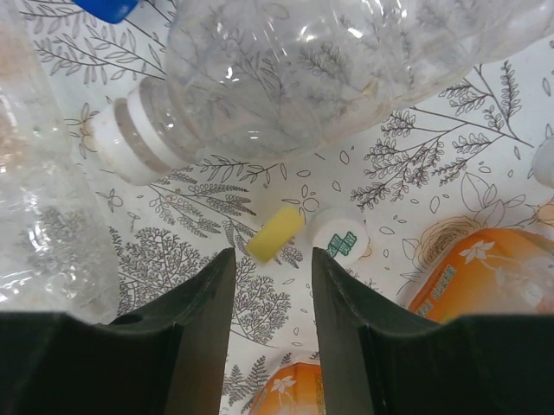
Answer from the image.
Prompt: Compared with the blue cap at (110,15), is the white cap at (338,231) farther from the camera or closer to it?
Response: farther

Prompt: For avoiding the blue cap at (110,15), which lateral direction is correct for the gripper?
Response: right

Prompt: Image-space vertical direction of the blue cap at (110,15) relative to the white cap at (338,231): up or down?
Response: up

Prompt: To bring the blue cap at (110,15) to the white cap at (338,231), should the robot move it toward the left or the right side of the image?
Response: right

